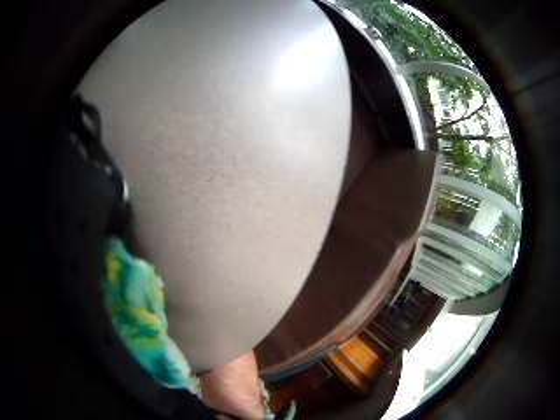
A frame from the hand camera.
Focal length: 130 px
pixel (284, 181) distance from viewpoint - 75 millimeters
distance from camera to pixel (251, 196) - 68 millimeters
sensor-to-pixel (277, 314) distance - 100 millimeters
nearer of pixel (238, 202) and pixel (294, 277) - pixel (238, 202)
